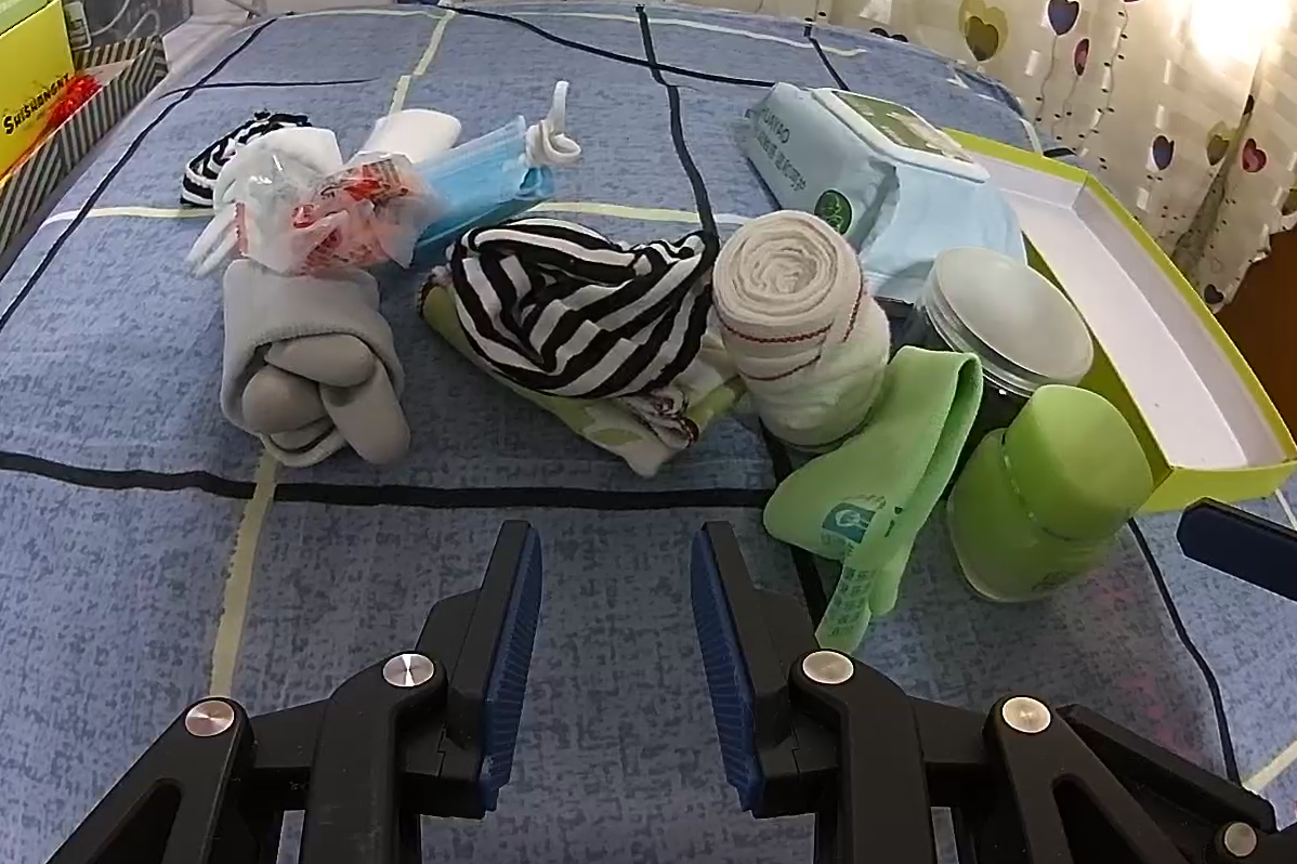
nearest to cam (the green cloth at pixel <857, 505>|the black-and-white striped cloth at pixel <574, 314>) ... The green cloth.
the black-and-white striped cloth at pixel <574, 314> measured length ... 7.5 cm.
